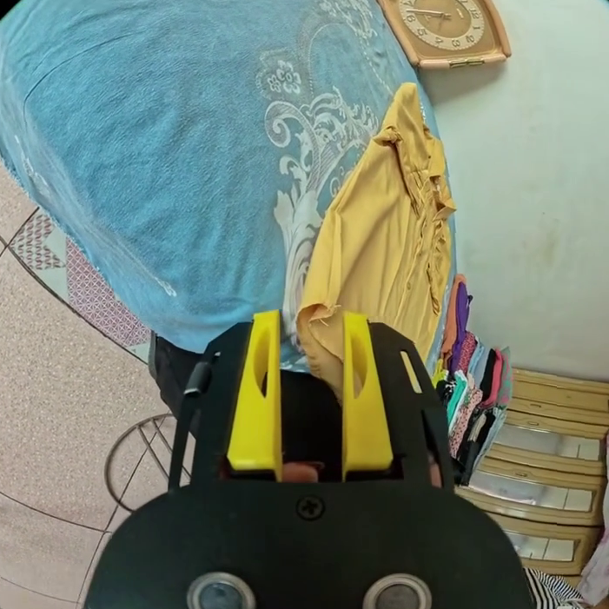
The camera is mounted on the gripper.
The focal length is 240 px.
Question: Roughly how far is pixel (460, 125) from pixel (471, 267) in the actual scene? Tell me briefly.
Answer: They're about 80.8 cm apart.

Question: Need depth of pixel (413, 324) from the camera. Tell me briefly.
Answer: It's 59.6 cm away.

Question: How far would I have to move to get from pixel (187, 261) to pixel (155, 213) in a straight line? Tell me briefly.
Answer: Somewhere around 4.3 cm.

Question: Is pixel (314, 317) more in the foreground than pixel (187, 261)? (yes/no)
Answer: no

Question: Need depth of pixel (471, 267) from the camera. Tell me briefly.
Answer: The camera is 123.5 cm from pixel (471, 267).

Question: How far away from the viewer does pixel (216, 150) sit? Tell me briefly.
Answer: About 15.3 cm from the camera.

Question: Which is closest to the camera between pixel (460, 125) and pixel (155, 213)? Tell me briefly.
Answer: Looks like pixel (155, 213).

